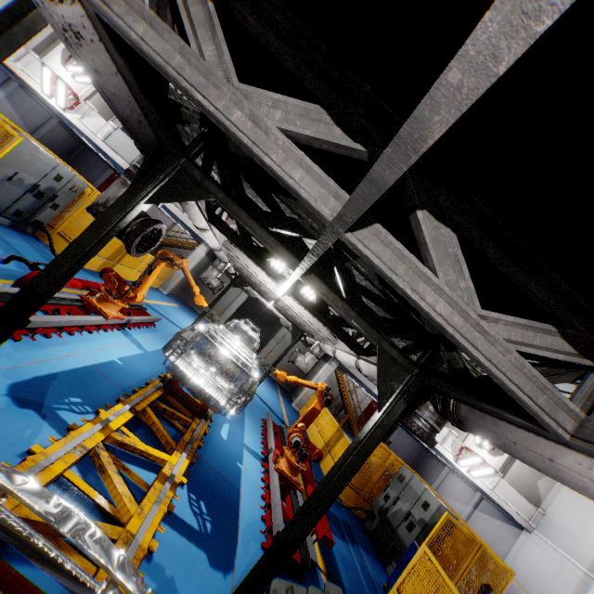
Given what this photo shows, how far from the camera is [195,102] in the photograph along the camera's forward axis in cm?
177

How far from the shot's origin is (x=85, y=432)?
11.9 feet

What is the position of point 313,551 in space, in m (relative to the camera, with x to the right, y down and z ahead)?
(0.27, 4.23, 4.93)

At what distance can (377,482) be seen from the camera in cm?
995

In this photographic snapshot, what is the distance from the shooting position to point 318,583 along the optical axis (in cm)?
504

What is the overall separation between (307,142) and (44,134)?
33.6m

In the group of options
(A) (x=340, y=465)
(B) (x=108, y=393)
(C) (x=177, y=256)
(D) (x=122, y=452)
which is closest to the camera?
(A) (x=340, y=465)

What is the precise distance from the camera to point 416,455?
100ft

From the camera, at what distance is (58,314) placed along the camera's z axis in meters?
5.86

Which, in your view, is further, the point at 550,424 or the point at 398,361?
the point at 398,361

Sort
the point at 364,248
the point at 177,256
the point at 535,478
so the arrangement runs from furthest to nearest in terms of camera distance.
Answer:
the point at 535,478
the point at 177,256
the point at 364,248

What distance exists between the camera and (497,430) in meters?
2.54

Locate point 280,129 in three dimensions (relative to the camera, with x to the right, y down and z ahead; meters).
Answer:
(-0.10, -1.00, 1.78)

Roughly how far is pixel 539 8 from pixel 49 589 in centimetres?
411

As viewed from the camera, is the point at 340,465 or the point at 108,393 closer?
the point at 340,465

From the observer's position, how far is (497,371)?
183 centimetres

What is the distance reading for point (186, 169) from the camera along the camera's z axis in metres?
3.70

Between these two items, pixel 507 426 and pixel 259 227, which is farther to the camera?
pixel 259 227

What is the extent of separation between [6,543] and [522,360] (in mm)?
4104

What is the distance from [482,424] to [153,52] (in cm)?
372

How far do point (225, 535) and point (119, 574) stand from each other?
10.2 feet

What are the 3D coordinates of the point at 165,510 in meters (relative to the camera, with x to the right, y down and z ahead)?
(-1.59, 2.58, 3.60)

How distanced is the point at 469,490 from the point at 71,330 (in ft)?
98.5
